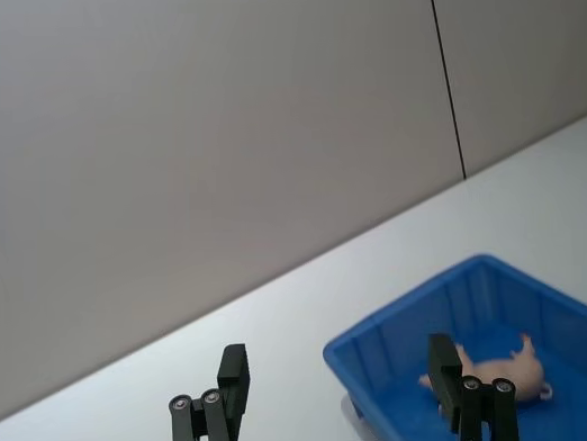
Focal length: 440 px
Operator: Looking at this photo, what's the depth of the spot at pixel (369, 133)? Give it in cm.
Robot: It's 59.8 centimetres away.
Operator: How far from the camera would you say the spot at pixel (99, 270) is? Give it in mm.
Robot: 527 millimetres.
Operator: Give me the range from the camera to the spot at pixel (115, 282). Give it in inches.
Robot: About 21.2 inches.
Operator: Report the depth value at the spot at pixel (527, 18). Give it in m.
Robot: I'd say 0.620 metres.
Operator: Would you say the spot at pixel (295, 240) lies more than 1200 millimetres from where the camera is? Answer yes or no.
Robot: No.
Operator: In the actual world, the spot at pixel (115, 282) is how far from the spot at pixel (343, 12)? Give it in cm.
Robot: 42.8 centimetres or so.
